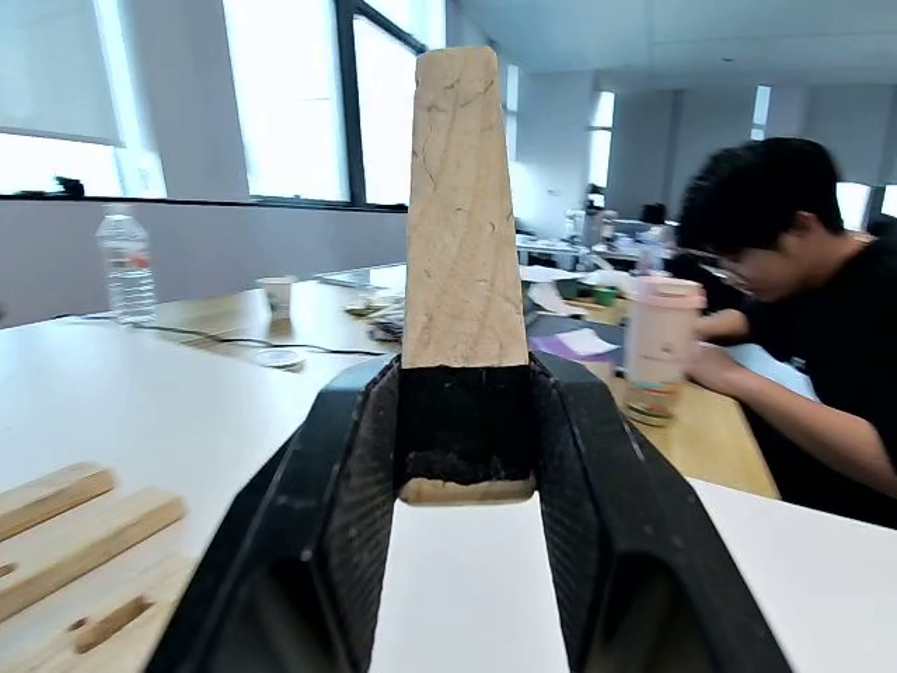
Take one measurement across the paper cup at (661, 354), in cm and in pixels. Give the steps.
True size: about 19.6 cm
Opposite edges: (654, 425), (669, 278)
Size in pixels = sqrt((669 - 654)^2 + (425 - 278)^2) = 148 px
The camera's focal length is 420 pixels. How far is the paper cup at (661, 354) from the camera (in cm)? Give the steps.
Distance from the camera = focal length * true size / size in pixels = 420 * 19.6 / 148 = 55.6 cm
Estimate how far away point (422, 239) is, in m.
0.107
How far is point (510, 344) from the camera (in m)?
0.093
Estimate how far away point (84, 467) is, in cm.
37.5
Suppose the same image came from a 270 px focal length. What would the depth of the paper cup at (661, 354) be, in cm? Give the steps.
Distance from the camera = focal length * true size / size in pixels = 270 * 19.6 / 148 = 35.8 cm
